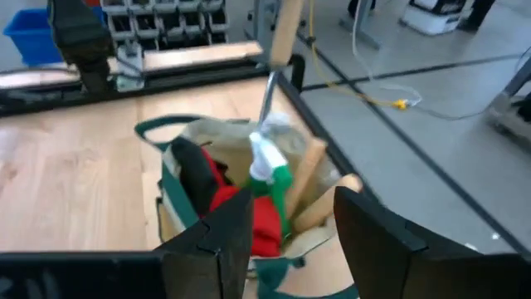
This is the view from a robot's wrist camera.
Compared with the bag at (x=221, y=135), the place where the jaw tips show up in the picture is lower.
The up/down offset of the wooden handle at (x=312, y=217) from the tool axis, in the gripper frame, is 9 cm down.
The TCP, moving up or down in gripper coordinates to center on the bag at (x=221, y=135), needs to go 4 cm down.
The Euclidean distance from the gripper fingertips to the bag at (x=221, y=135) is 21 cm.
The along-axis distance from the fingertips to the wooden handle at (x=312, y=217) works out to 12 cm.
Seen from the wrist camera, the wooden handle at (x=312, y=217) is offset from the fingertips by 3 cm right.
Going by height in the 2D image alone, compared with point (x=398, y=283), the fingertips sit higher.
